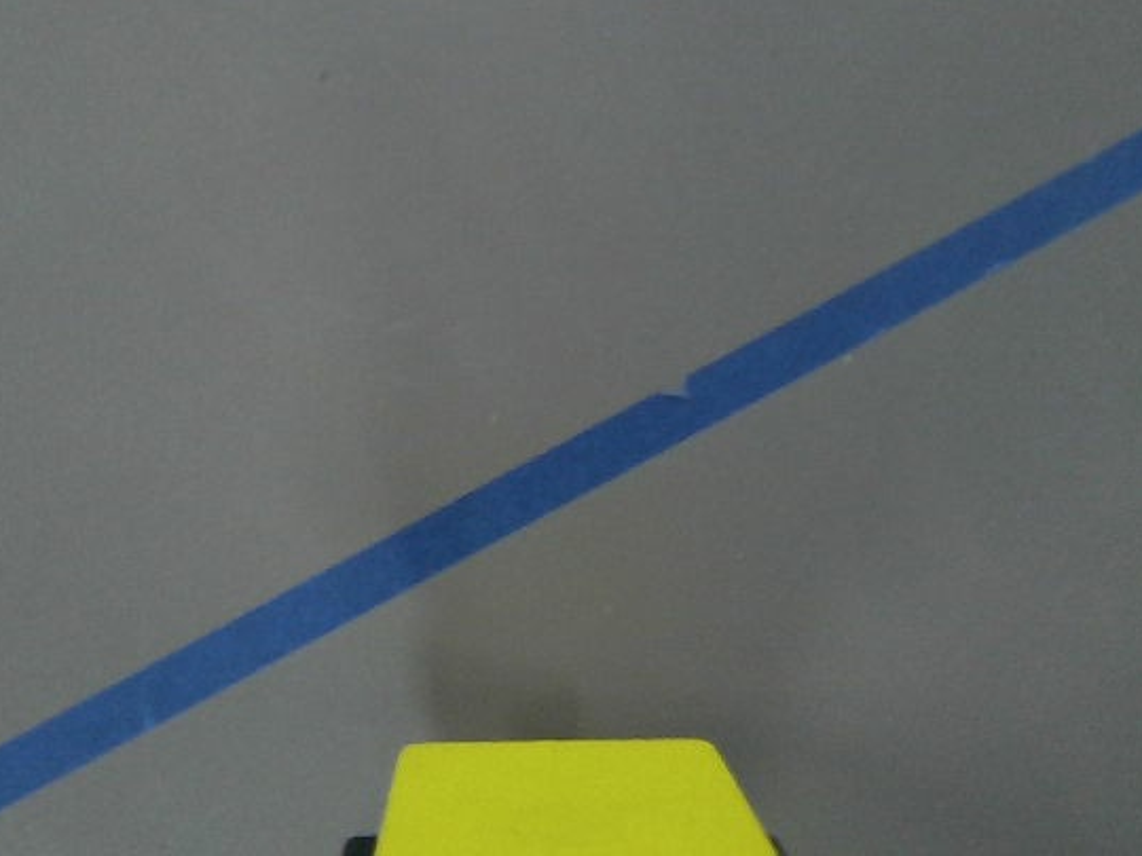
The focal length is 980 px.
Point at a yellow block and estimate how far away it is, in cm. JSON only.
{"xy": [557, 797], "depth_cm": 14.0}
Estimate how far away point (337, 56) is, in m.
0.175
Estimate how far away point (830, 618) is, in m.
0.179
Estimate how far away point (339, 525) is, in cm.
17.6
